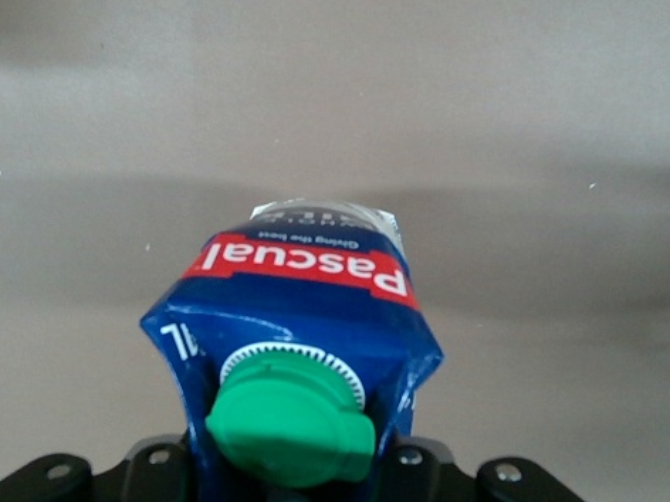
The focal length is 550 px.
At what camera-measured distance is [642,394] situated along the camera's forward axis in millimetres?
465

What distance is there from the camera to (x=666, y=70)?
393 millimetres

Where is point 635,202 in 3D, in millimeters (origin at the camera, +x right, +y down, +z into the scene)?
(230, -38, 419)

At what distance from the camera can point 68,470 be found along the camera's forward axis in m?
0.11

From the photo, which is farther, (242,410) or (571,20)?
(571,20)

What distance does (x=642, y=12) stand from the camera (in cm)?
38.2

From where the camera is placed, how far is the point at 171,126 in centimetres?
40.0

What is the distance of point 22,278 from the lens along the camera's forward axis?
43.2cm

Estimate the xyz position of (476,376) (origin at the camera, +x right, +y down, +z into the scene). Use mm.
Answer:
(116, 103, 458)

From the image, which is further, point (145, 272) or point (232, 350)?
point (145, 272)

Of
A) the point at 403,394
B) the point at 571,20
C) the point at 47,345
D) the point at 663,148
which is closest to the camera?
the point at 403,394

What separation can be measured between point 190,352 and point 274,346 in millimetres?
19

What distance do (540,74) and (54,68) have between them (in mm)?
352

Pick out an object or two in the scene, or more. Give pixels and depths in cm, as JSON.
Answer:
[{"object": "green cap", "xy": [291, 416], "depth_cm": 11.7}]

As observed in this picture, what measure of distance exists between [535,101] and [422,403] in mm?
257

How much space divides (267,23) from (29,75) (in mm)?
178

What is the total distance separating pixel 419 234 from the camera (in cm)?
42.4

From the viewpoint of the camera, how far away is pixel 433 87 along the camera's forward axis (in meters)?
0.39
